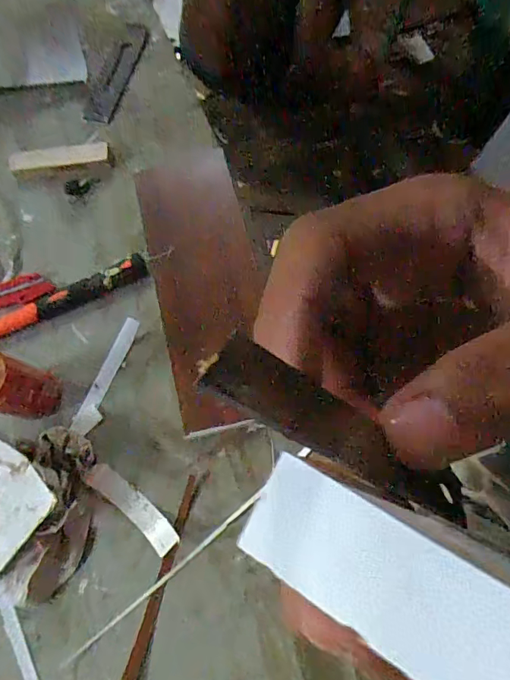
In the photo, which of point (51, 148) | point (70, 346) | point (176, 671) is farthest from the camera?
point (51, 148)

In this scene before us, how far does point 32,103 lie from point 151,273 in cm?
29.7

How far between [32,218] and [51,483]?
1.128ft

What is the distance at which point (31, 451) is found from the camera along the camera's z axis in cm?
46.6

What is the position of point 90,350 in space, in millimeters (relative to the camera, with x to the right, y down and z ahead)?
(-193, 12, 538)

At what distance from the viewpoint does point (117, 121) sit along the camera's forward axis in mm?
637

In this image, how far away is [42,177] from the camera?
23.35 inches

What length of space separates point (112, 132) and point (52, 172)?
97 millimetres

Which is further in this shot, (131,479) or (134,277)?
(134,277)

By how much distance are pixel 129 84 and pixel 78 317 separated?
35.4 centimetres

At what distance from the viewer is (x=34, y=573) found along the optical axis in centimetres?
45.7

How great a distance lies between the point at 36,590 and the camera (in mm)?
457

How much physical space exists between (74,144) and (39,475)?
16.45 inches

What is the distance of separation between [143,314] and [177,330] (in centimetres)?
4.6

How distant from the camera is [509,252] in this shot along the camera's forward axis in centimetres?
12.0

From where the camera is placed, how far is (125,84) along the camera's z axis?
2.125 feet

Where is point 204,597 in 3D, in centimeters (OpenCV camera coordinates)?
(-4.8, 24.7, 44.0)

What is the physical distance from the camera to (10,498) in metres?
0.458

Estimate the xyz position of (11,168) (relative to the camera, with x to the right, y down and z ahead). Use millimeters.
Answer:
(-316, -222, 595)

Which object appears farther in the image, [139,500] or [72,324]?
[72,324]

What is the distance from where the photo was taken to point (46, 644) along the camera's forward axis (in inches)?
17.96

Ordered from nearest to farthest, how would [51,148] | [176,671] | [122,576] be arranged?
[176,671] → [122,576] → [51,148]
